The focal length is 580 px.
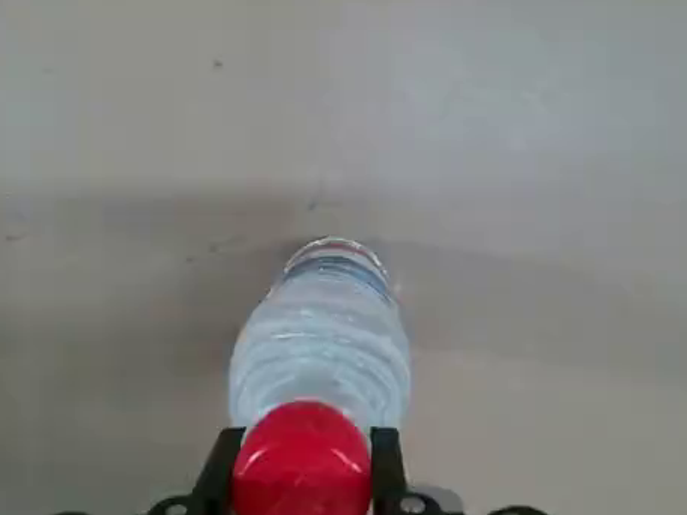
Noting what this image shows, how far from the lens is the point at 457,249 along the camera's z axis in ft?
1.18

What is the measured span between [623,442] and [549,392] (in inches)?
2.34

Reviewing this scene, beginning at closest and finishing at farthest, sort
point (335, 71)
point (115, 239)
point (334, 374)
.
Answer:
1. point (334, 374)
2. point (335, 71)
3. point (115, 239)

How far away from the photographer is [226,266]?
36.7cm

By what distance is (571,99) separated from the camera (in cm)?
34.0

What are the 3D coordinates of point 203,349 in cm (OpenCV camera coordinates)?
(-9.0, 5.9, 37.6)

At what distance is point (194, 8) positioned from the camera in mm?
341

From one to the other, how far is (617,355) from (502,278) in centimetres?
8.8

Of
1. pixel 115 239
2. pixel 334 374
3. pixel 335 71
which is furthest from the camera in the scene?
pixel 115 239

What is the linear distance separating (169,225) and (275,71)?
0.12 metres

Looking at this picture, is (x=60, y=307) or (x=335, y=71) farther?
(x=60, y=307)

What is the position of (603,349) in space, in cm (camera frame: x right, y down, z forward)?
(16.4, 5.8, 36.5)

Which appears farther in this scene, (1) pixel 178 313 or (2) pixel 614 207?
(1) pixel 178 313

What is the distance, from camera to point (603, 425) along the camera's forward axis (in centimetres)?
37.4

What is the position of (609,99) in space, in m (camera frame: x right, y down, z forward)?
(0.157, -0.093, 0.339)

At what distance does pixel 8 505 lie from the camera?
0.40 m

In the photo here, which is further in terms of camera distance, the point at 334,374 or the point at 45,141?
the point at 45,141

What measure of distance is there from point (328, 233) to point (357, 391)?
7.77 inches

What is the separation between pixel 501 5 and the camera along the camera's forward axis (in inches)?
13.11

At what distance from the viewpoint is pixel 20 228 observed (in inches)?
14.49

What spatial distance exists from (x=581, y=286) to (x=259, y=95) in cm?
22.9

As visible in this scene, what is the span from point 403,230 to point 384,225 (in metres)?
0.01

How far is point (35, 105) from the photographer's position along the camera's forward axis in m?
0.35
